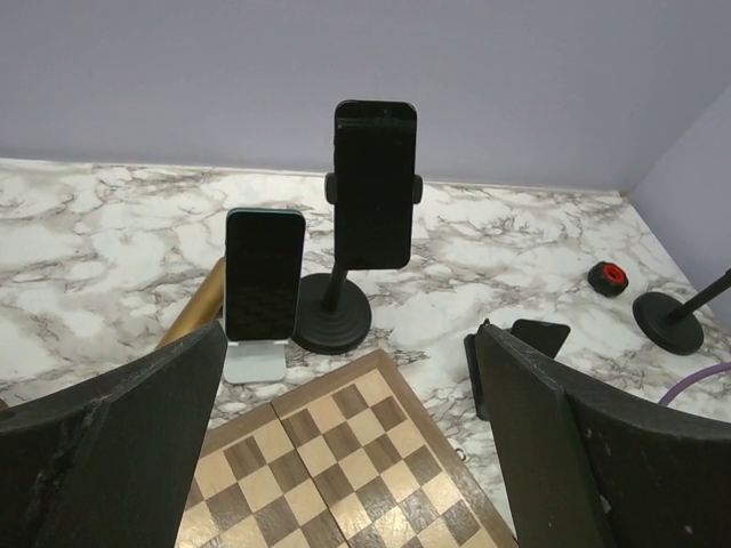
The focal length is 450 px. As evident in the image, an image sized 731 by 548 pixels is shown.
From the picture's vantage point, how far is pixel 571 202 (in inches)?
33.75

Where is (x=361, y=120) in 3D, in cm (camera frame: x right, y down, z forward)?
(-0.6, -13.3, 37.3)

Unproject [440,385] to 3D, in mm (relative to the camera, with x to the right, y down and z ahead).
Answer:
(86, 127, 538)

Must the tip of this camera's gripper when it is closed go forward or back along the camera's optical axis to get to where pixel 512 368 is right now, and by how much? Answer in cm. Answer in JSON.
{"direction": "back", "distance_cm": 3.7}

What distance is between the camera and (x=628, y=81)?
2.333 feet

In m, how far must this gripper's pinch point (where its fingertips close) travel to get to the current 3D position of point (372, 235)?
0.262

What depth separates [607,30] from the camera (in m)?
0.631

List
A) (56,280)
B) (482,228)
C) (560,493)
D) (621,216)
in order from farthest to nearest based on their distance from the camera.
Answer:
(621,216), (482,228), (56,280), (560,493)

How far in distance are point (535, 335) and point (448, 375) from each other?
0.121 meters

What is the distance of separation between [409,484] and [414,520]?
0.031 meters

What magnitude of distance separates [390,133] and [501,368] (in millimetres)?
298

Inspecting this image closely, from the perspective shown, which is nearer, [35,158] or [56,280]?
[56,280]

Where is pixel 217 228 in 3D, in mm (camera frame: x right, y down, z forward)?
(-202, -68, 599)

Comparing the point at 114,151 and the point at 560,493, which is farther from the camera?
the point at 114,151

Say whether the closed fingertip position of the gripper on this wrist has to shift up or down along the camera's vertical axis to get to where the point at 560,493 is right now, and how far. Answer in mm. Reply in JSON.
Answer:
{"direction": "down", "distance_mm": 22}

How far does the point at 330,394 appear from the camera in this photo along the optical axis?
0.469 m

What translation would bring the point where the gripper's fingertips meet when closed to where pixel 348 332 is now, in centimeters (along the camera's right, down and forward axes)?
(-1.7, 4.5, 38.5)

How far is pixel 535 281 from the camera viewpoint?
69.3cm

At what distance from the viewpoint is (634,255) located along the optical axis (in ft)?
2.637

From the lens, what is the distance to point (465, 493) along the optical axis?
441 mm

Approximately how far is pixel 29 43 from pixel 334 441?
54.7cm

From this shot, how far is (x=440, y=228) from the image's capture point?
2.338 feet

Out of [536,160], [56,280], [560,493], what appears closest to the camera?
[560,493]

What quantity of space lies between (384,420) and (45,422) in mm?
420

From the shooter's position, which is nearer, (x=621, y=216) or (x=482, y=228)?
(x=482, y=228)

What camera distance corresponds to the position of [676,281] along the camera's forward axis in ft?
2.586

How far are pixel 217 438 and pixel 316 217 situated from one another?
348 millimetres
